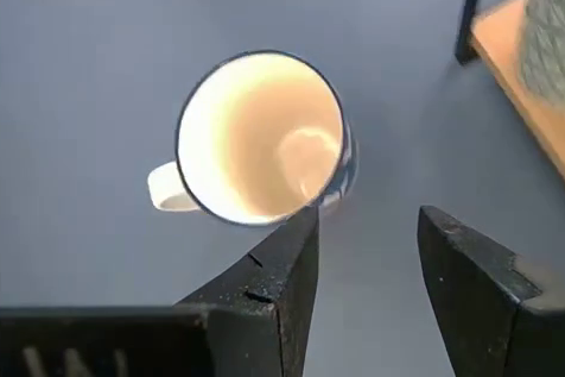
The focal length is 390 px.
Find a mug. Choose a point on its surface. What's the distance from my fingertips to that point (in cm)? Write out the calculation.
Where the fingertips would meet: pixel (378, 229), depth ≈ 10.9 cm
Mug: pixel (246, 145), depth ≈ 22.4 cm
Ahead = object depth - fingertip depth = 22.4 - 10.9 = 11.5 cm
Right of the fingertips ≈ -6.5 cm
Down from the fingertips ≈ -2.9 cm
Distance = √(ahead² + right² + down²) = √(11.5² + (-6.5)² + (-2.9)²) = 13.5 cm
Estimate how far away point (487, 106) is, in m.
0.285
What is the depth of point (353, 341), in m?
0.271
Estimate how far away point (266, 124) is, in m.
0.231
